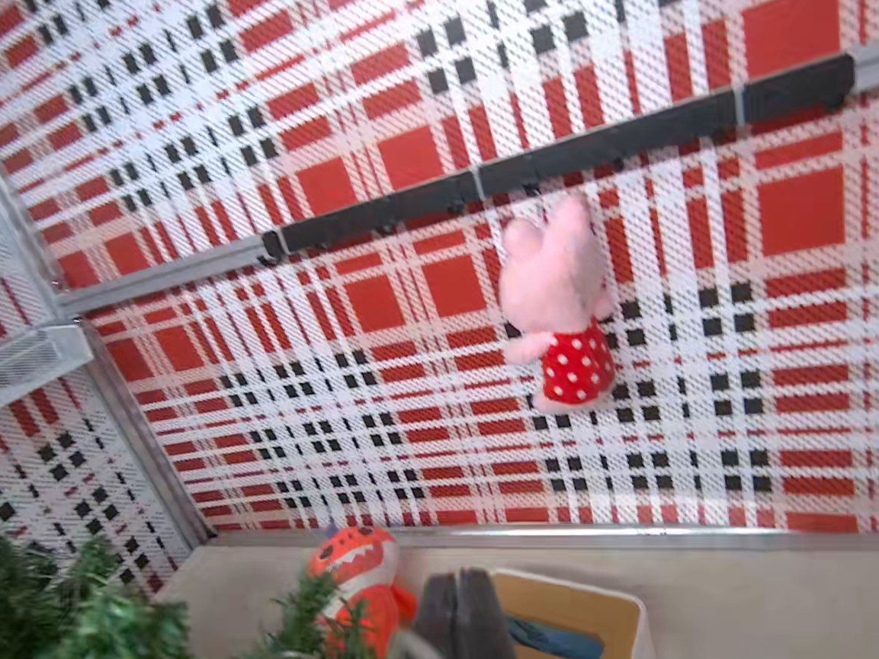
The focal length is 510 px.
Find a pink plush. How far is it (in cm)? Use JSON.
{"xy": [551, 282], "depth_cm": 48.1}
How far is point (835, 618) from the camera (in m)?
0.490
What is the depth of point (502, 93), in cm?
51.3
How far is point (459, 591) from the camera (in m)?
0.090
